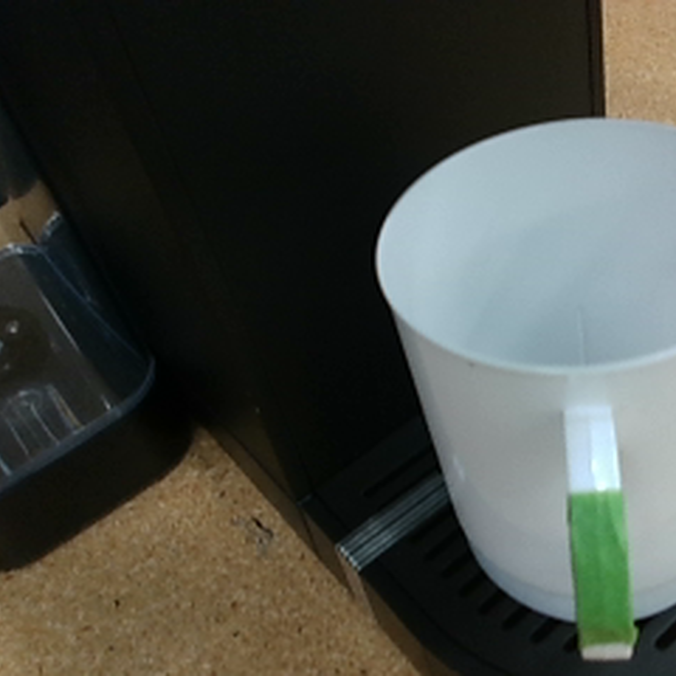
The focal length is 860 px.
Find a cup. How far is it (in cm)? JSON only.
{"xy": [578, 266], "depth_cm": 19.9}
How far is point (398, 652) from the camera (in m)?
0.222
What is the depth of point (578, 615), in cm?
12.0
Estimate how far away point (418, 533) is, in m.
0.210
